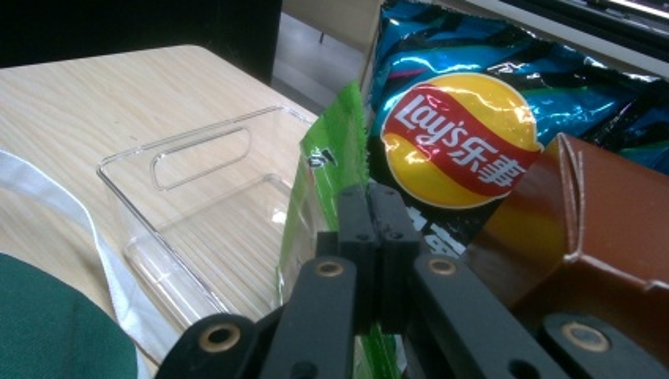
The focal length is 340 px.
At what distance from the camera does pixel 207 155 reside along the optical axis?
0.348 metres

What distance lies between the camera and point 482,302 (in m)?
0.059

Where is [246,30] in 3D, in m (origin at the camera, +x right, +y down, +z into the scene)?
(-0.329, -0.601, 1.288)

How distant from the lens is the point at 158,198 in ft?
0.954

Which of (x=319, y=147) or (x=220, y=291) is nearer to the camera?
(x=319, y=147)

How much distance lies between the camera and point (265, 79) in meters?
1.373

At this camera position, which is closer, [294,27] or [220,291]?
[220,291]

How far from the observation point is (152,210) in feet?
0.915

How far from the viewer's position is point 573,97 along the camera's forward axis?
0.122 meters

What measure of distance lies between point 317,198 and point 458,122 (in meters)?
0.063

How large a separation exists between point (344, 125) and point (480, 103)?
2.09 inches

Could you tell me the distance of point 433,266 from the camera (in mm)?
70

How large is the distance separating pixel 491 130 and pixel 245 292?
19.4 centimetres

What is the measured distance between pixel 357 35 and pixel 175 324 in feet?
5.032

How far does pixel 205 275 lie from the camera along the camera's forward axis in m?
0.248

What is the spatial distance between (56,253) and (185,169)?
0.396ft

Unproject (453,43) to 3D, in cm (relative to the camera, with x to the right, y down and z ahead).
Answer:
(5.2, -6.4, 14.9)

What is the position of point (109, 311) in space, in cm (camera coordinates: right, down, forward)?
(-14.3, 7.7, 21.7)

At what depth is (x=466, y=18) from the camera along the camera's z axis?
152 millimetres

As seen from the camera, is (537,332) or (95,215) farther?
(95,215)

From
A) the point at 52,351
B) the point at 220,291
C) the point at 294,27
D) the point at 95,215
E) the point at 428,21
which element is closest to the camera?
the point at 52,351

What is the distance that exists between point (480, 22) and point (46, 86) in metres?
0.441

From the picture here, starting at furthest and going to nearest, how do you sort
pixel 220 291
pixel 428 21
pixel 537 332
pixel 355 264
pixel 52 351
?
pixel 220 291
pixel 428 21
pixel 52 351
pixel 355 264
pixel 537 332
